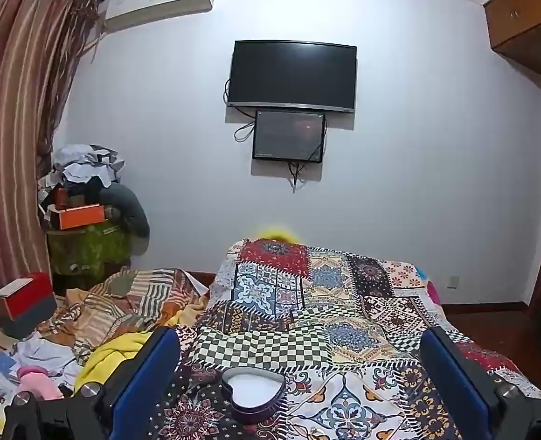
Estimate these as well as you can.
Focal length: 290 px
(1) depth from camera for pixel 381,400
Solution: 36.5 centimeters
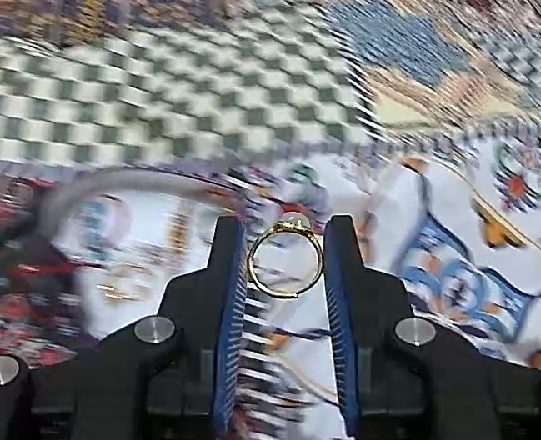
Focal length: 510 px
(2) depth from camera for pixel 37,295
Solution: 23.8 centimeters
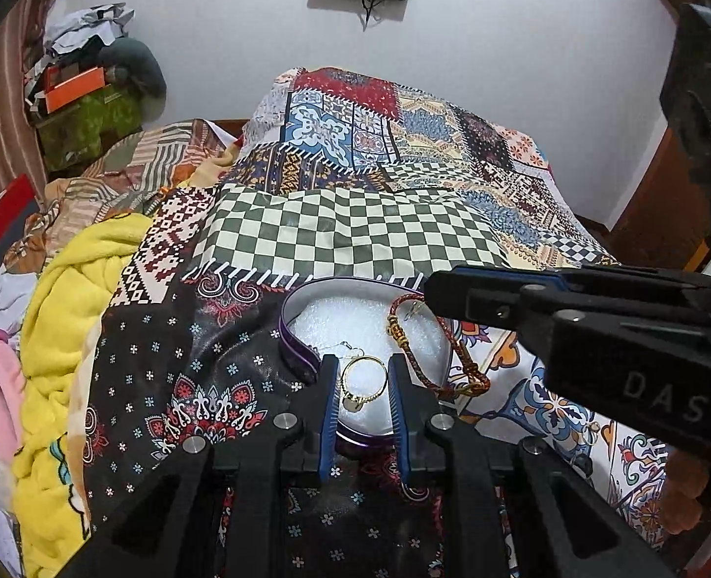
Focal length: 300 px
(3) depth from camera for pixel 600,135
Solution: 121.6 centimeters
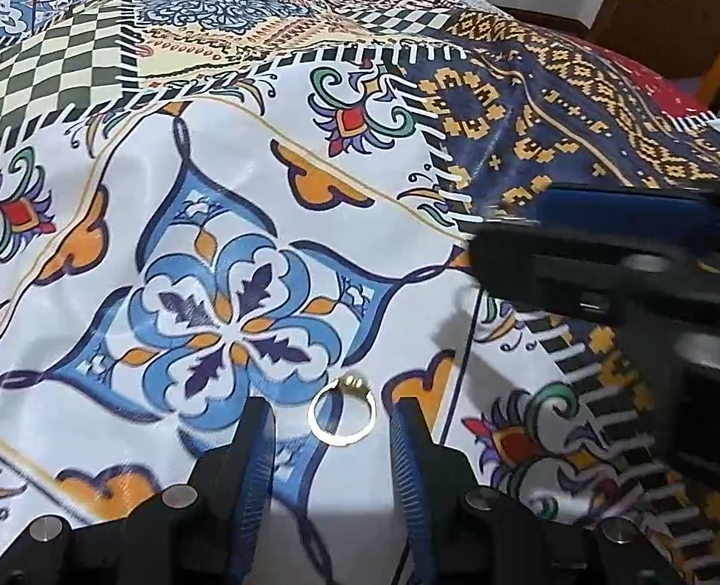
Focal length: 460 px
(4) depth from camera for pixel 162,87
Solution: 16.2 centimeters
